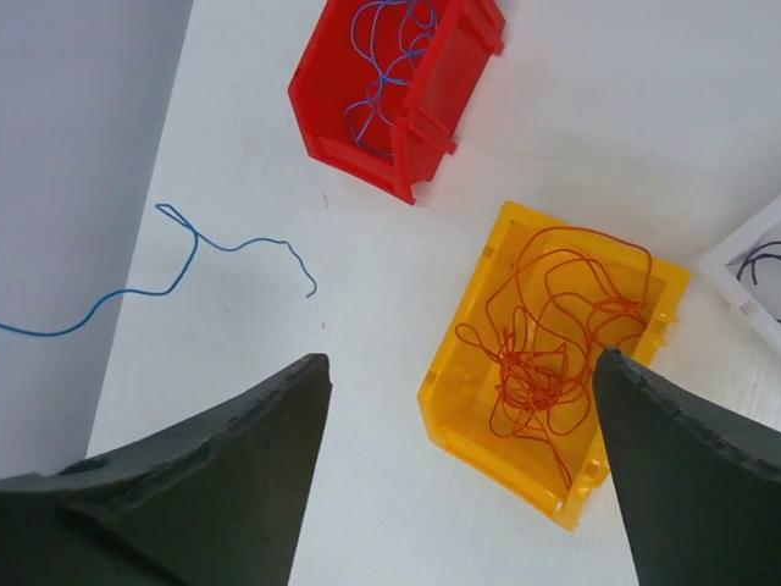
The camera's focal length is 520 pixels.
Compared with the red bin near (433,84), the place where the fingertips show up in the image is lower.
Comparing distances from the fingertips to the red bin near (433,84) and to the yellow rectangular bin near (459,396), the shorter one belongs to the yellow rectangular bin.
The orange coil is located 239 mm from the end effector's fingertips.
